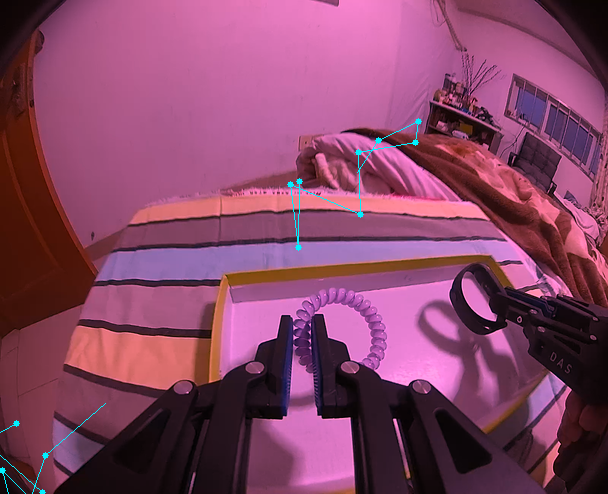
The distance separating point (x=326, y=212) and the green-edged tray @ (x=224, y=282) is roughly 16.6cm.
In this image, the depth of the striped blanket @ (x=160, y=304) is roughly 17.7cm.
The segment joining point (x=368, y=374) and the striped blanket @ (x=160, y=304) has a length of 18.1cm.
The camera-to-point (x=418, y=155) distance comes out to 49.8cm.
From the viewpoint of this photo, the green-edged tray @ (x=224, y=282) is 16.1cm away.
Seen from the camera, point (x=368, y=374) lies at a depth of 7.1cm.
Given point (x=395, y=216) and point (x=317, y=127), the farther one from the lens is point (x=317, y=127).
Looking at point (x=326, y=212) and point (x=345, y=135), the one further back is point (x=345, y=135).
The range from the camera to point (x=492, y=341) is 15.9cm.
